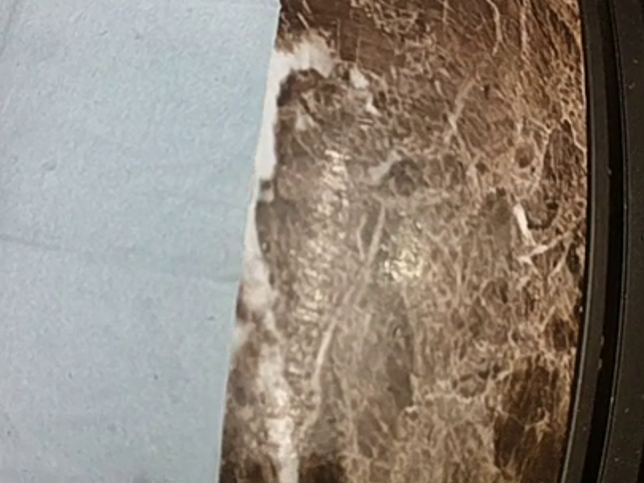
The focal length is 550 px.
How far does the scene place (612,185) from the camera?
156 mm

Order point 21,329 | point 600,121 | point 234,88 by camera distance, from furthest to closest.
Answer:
1. point 600,121
2. point 234,88
3. point 21,329

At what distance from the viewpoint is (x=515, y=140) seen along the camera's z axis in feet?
0.465

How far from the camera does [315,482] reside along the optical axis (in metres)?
0.106

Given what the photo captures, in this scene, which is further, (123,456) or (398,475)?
(398,475)

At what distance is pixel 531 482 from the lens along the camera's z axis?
4.99 inches

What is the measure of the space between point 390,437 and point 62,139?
0.092m

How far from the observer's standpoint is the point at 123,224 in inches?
3.91

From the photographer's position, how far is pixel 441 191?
12.9 centimetres

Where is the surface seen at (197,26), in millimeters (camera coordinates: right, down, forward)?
(-27, -47, 112)

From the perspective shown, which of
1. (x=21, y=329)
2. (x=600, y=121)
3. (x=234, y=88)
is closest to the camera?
(x=21, y=329)

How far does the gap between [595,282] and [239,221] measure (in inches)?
4.11

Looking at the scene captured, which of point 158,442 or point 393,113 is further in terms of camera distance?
point 393,113

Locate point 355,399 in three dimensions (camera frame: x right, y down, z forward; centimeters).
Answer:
(0.7, 3.3, 11.2)

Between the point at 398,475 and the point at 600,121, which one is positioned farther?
the point at 600,121

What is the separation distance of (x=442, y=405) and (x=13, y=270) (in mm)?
95

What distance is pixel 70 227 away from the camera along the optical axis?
9.5 cm

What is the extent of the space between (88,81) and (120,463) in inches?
2.97

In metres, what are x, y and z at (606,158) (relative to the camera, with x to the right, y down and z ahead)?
(0.091, -0.026, 0.157)

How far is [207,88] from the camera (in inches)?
4.35

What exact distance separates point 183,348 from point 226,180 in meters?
0.035

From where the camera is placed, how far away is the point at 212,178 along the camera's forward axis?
0.354 ft

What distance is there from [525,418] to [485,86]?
0.088 metres
